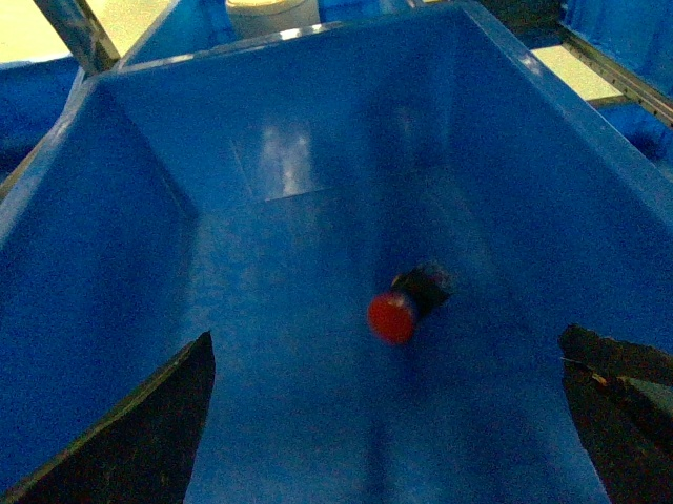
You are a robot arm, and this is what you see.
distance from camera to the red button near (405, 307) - 32.1 cm
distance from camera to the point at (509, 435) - 28.6 cm
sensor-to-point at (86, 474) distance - 6.4 cm
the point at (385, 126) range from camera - 43.9 cm
